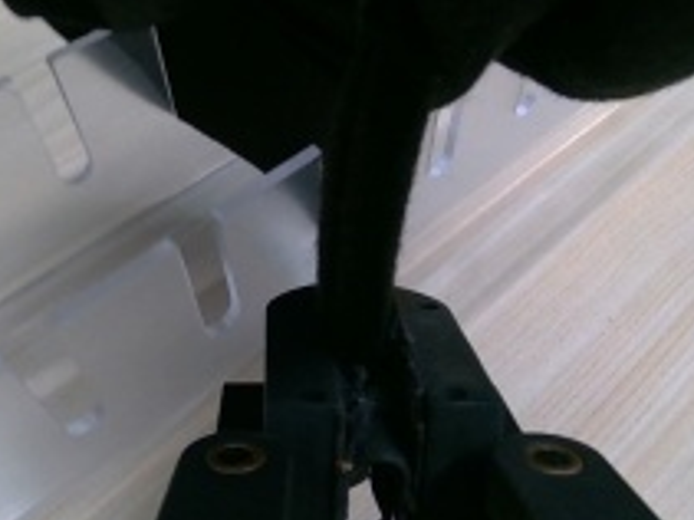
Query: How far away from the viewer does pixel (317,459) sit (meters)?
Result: approx. 0.079 m
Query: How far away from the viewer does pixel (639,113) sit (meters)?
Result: approx. 0.273 m
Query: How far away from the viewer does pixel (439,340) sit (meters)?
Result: approx. 0.094 m
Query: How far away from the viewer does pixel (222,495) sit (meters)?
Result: approx. 0.065 m
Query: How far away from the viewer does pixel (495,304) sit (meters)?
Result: approx. 0.217 m
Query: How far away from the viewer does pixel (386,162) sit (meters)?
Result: approx. 0.076 m
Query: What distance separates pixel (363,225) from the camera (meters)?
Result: approx. 0.081 m
